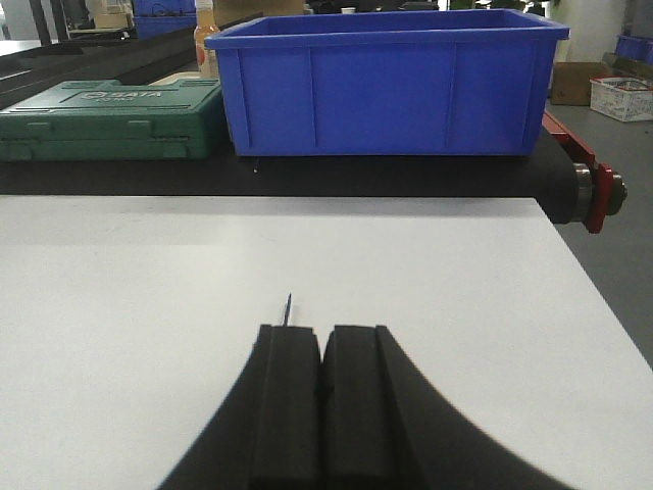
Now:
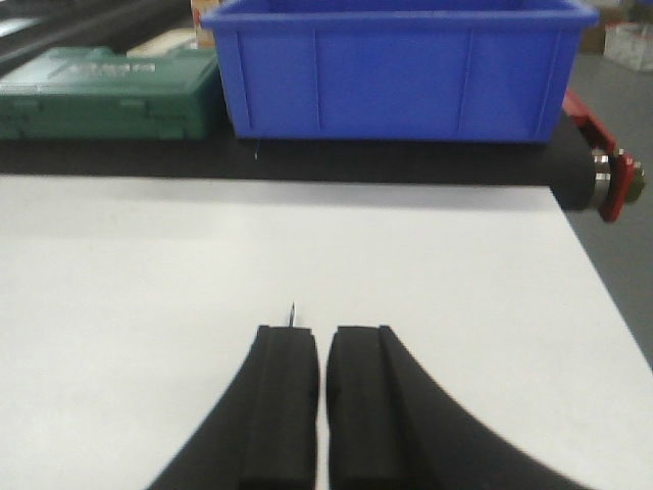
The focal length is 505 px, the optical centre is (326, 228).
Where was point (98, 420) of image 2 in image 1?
[98, 391]
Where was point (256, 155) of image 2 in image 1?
[256, 171]
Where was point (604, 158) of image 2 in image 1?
[585, 170]
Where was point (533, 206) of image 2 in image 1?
[519, 214]
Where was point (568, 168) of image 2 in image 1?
[552, 179]
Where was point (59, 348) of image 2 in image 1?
[62, 332]
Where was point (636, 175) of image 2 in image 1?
[616, 185]
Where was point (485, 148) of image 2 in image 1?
[472, 162]
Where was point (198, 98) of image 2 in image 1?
[202, 117]
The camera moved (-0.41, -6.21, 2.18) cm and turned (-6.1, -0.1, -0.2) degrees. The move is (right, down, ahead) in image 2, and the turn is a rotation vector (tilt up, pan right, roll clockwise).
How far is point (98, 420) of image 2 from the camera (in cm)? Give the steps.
Same point in image 1: (98, 391)
Lens distortion: small
Corrected for the turn = (98, 391) rotated by (6.1, 0.1, 0.2) degrees = (105, 333)
Shift in y = 333 − 420 = -87 px
Pixels from centre = 333 − 228 = 105 px
Depth = (focal length × move down − pixels from centre × move ahead) / shift = (505 × (-6.21) − 105 × 2.18) / (-87) = (-3136.05 − 228.9) / (-87) = -3364.95 / (-87) = 38.7 cm
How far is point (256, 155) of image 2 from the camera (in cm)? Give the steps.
Same point in image 1: (256, 171)
Lens distortion: small
Corrected for the turn = (256, 171) rotated by (6.1, 0.1, 0.2) degrees = (256, 115)
Shift in y = 115 − 155 = -40 px
Pixels from centre = 115 − 228 = -113 px
Depth = (focal length × move down − pixels from centre × move ahead) / shift = (505 × (-6.21) − (-113) × 2.18) / (-40) = (-3136.05 − (-246.34)) / (-40) = -2889.71 / (-40) = 72.2 cm
